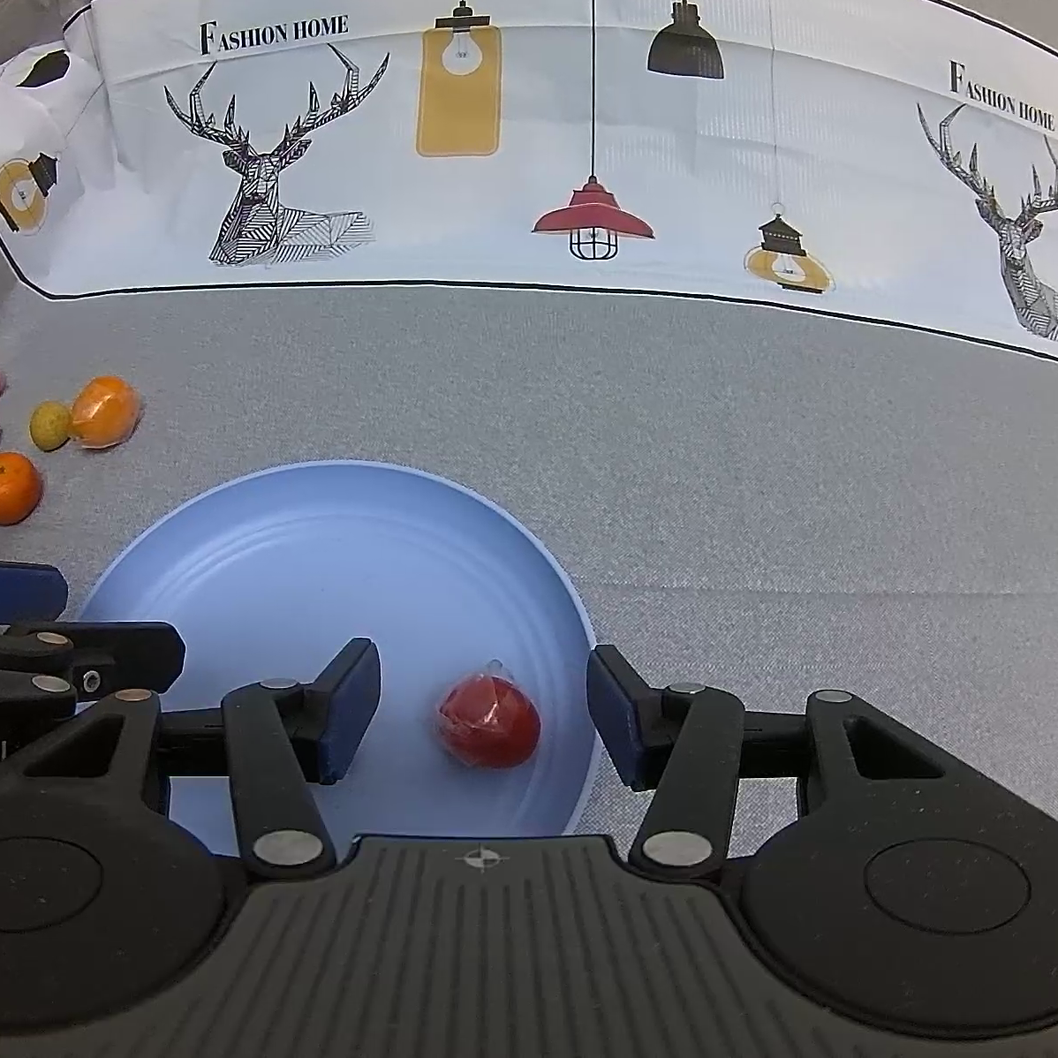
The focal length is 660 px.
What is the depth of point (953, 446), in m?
0.301
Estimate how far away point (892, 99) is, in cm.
37.6
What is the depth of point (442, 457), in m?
0.308
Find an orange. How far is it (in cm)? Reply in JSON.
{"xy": [6, 486], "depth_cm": 27.3}
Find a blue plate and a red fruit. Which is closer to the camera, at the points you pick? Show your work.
Blue plate: at (291, 562), depth ≈ 26.5 cm
Red fruit: at (487, 721), depth ≈ 20.2 cm
Comparison: 20.2 < 26.5
Answer: red fruit
